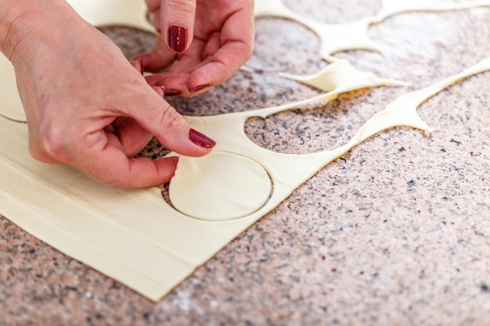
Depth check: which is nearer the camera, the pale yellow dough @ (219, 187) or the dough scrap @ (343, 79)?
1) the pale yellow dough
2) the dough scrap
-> 1)
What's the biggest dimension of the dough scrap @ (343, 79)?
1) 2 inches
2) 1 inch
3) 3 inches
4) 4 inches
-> 4)
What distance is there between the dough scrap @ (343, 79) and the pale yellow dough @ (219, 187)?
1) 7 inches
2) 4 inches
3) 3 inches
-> 1)
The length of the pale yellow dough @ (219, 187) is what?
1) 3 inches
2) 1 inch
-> 1)
